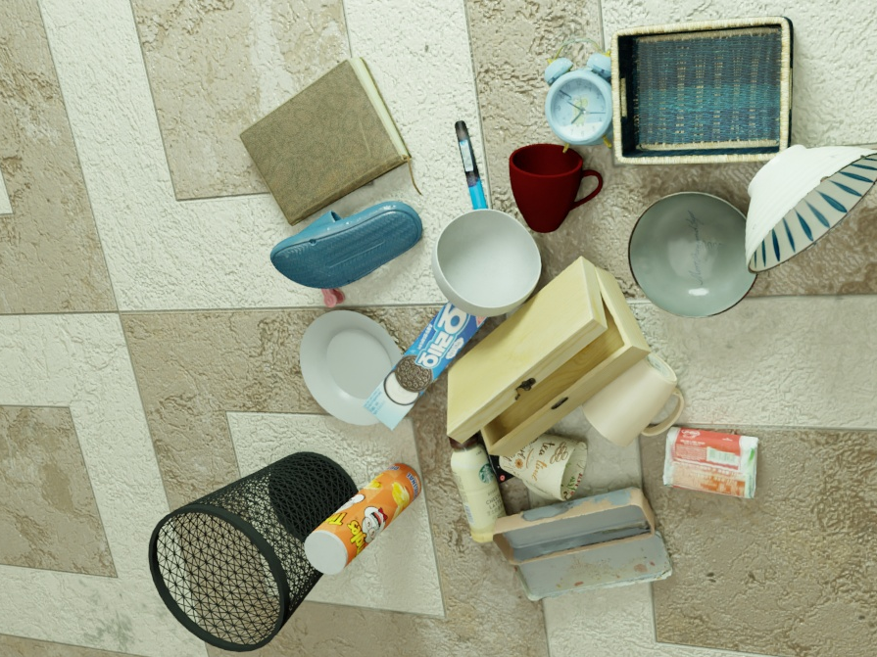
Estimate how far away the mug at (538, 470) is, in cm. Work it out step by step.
Edge pixels: (498, 463), (586, 463)
Actual span ≈ 11.9 cm
Apparent span = 586 - 498 = 88 px
Focal length ≈ 900 px
Depth = focal length * actual span / apparent span = 900 * 11.9 / 88 = 121.7 cm
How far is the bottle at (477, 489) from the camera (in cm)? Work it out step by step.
Edge pixels: (456, 441), (486, 542)
Actual span ≈ 14.8 cm
Apparent span = sqrt((486 - 456)^2 + (542 - 441)^2) = 105 px
Depth = focal length * actual span / apparent span = 900 * 14.8 / 105 = 126.9 cm
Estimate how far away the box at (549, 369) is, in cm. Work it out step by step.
Edge pixels: (448, 434), (626, 300)
Actual span ≈ 27.5 cm
Apparent span = sqrt((626 - 448)^2 + (434 - 300)^2) = 223 px
Depth = focal length * actual span / apparent span = 900 * 27.5 / 223 = 111.0 cm
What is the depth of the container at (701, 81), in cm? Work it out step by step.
Edge pixels: (613, 90), (791, 90)
Actual span ≈ 19.3 cm
Apparent span = 791 - 613 = 178 px
Depth = focal length * actual span / apparent span = 900 * 19.3 / 178 = 97.6 cm
